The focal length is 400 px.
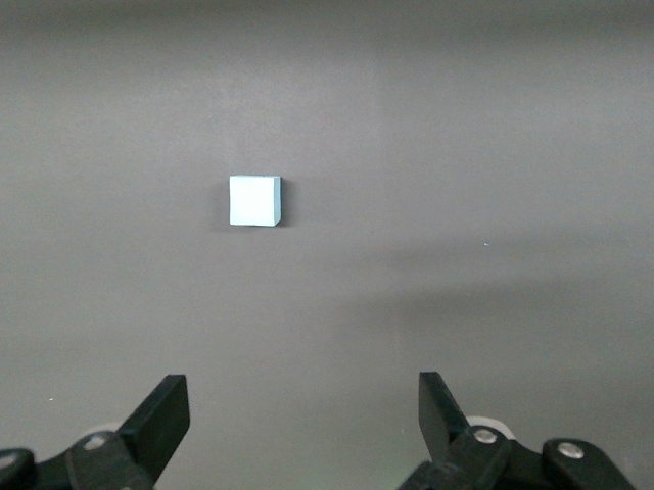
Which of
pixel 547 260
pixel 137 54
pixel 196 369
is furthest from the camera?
pixel 196 369

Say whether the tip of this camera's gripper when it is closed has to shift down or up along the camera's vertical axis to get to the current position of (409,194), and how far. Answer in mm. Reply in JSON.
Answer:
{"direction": "up", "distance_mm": 140}

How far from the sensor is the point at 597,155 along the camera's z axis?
54.0 cm

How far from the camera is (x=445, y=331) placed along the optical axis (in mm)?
596

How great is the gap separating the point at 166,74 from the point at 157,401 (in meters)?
0.52

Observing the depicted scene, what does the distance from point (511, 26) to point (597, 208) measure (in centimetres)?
27.7

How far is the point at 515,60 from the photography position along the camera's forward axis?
1.702 ft

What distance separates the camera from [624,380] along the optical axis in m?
0.61

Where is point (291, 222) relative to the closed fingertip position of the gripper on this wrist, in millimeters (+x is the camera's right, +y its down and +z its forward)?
(-45, -102, 405)

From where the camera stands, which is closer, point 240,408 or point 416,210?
point 416,210

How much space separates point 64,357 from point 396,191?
1.886ft

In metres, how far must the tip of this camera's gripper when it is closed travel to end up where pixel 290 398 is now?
0.49

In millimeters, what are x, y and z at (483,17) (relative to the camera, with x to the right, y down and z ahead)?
(199, -301, 509)

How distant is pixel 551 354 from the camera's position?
23.61 inches

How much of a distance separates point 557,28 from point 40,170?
733mm

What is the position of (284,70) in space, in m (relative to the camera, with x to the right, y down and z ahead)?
(-0.061, -0.239, 0.528)

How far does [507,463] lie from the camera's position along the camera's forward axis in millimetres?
98

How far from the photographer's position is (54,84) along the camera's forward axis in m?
0.54

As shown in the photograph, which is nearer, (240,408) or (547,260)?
(547,260)

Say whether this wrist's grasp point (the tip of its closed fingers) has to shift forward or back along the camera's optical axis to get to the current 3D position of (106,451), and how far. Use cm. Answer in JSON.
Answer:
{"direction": "back", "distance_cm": 6.2}

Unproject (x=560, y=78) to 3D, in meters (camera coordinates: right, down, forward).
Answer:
(0.306, -0.228, 0.522)

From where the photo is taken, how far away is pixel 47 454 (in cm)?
65.5

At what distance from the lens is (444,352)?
0.60 metres

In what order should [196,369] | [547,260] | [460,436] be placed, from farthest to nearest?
[196,369] > [547,260] > [460,436]

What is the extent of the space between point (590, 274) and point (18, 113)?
0.84 m

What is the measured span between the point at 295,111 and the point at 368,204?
16.2 cm
